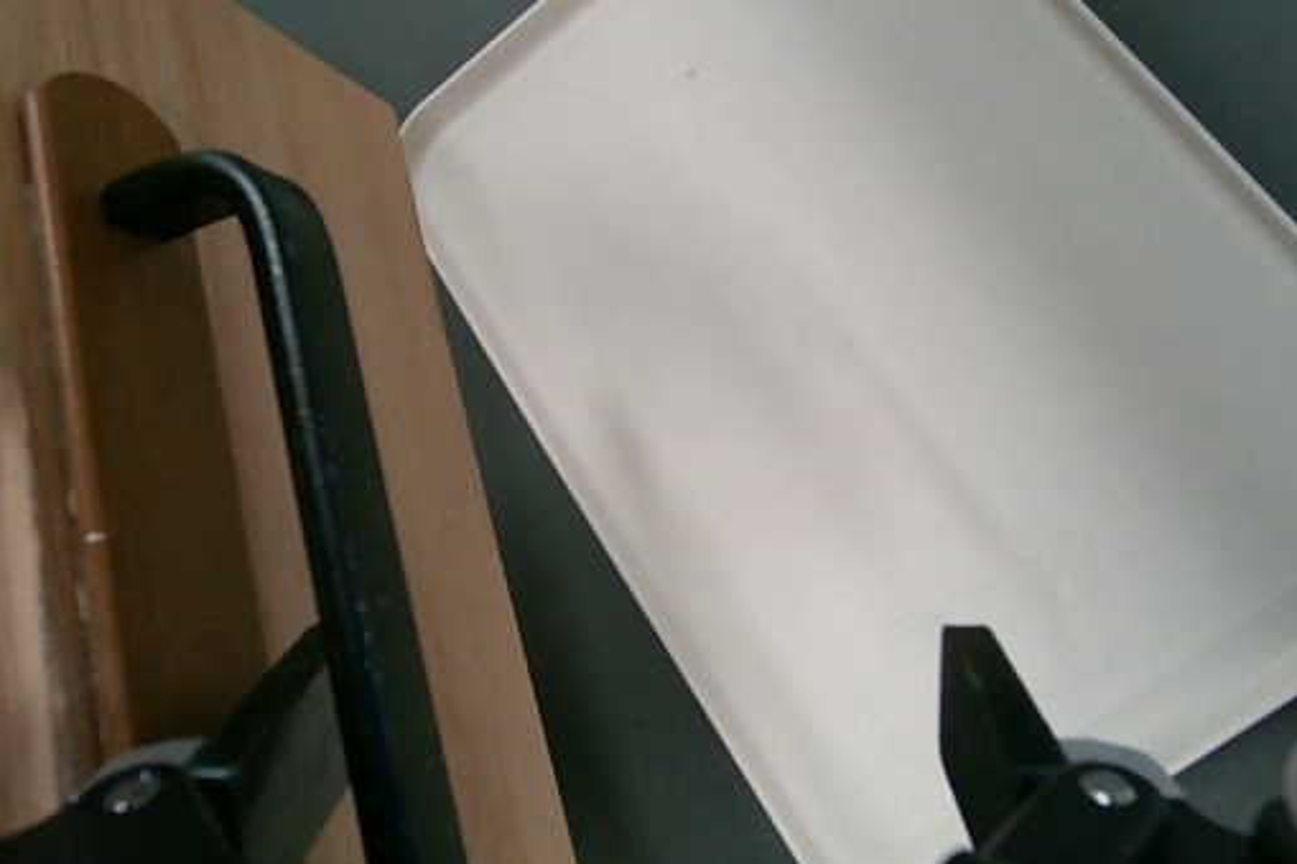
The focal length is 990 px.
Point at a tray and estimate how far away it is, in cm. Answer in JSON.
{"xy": [946, 355], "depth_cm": 36.9}
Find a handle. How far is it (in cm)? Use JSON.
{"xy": [309, 409], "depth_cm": 13.0}
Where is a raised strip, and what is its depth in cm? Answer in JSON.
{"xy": [77, 432], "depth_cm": 12.9}
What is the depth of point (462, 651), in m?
0.209
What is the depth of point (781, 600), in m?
0.372
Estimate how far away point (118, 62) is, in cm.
16.7
